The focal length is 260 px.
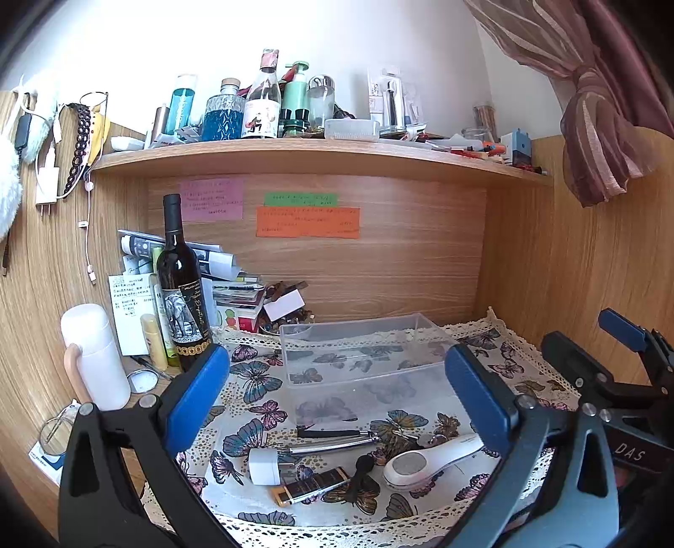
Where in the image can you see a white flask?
[95,358]

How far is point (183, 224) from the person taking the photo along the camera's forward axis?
468 millimetres

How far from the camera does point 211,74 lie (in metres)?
0.40

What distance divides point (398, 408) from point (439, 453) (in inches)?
4.46

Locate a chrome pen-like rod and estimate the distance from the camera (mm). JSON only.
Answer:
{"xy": [333, 447], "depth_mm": 243}

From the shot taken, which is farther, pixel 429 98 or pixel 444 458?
pixel 429 98

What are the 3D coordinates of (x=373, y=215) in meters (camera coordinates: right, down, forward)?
(0.072, -0.116, 0.516)

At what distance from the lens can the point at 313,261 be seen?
0.53 m

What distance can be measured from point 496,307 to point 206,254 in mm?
591

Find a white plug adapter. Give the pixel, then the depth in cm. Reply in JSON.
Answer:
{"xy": [264, 466], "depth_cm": 18.6}

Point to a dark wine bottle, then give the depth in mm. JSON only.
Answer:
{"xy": [182, 291], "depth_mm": 316}

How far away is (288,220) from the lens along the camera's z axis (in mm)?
497

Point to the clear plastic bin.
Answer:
(367, 350)

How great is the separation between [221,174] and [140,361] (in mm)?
394

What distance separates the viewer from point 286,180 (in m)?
0.47

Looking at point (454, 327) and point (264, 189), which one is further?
point (454, 327)

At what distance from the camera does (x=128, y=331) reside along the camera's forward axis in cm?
33.3

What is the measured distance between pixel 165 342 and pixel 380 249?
455 millimetres

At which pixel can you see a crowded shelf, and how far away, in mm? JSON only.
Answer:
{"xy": [320, 154], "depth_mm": 296}

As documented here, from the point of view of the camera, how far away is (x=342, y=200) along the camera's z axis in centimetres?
50.0

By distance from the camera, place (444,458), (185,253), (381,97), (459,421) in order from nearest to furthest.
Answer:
(444,458)
(459,421)
(185,253)
(381,97)

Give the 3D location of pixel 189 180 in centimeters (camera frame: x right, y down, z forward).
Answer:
(-30.3, -18.8, 44.4)

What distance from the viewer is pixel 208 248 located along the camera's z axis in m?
0.37
